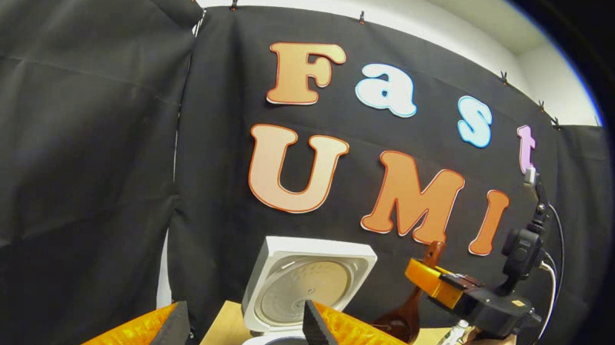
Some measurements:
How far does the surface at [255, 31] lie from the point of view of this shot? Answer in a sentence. The camera is 83.1 cm from the surface at [255, 31].
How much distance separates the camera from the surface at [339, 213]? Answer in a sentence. The camera is 79.4 cm from the surface at [339, 213].
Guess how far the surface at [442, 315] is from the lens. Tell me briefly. Around 79.0 cm.
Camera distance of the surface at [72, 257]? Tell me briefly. 32.8 cm from the camera.
